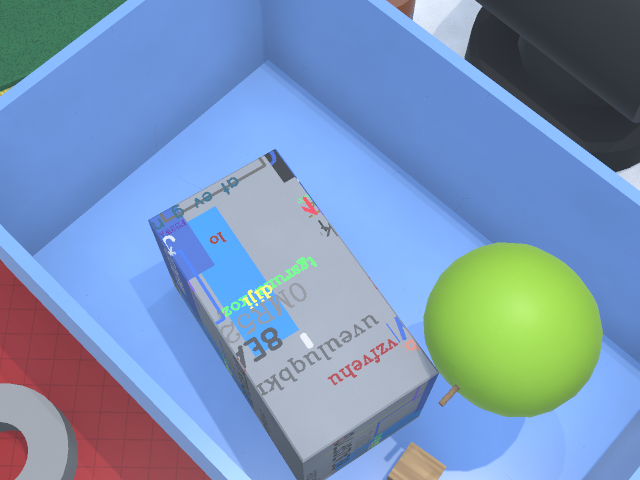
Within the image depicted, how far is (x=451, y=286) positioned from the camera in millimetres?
348

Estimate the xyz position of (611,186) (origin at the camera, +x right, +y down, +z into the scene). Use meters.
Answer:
(0.122, -0.022, 0.368)

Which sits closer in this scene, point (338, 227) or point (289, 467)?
point (289, 467)

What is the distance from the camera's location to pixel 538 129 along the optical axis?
1.241 feet

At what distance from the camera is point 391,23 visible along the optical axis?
15.96 inches

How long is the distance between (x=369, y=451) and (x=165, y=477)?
102 millimetres

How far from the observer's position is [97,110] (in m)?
0.435

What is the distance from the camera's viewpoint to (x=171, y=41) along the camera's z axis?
0.444 meters

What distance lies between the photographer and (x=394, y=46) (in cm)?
41.7

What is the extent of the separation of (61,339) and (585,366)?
0.269m

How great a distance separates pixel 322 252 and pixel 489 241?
131mm

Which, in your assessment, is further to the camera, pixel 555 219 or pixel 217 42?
pixel 217 42

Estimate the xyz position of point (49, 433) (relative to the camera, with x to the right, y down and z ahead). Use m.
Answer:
(-0.131, 0.093, 0.425)

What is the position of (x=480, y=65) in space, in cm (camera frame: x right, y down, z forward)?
(9.0, -9.8, 49.5)

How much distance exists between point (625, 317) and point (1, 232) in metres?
0.294

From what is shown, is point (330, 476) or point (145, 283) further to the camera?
point (145, 283)

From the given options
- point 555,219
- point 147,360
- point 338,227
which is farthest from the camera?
point 338,227

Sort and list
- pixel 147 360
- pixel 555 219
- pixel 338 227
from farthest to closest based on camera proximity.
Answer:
1. pixel 338 227
2. pixel 147 360
3. pixel 555 219

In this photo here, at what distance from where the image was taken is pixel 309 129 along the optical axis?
1.686ft

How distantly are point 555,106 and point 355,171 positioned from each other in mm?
116

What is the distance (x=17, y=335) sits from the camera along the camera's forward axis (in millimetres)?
465

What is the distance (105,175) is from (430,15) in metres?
0.226

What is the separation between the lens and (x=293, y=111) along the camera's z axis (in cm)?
51.9
